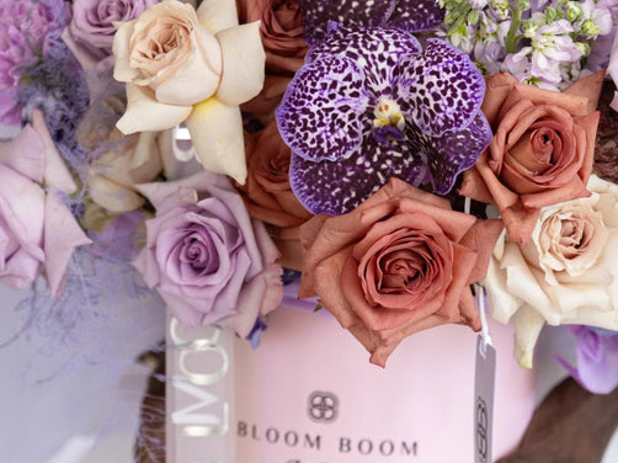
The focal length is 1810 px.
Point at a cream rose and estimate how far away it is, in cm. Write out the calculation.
Location: (192, 74)
Edges: (165, 3), (241, 182)
Size in the image = √((241 − 165)² + (182 − 3)²) = 194 px
Actual size ≈ 9.3 cm
Depth = focal length × actual size / size in the image = 1810 × 9.3 / 194 = 86.8 cm
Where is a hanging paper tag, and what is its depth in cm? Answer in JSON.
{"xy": [485, 416], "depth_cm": 89.1}
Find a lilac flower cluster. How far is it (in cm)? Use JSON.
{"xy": [542, 5], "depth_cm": 86.3}
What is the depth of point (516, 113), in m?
0.827
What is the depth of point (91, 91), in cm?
92.7
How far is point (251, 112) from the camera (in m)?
0.923
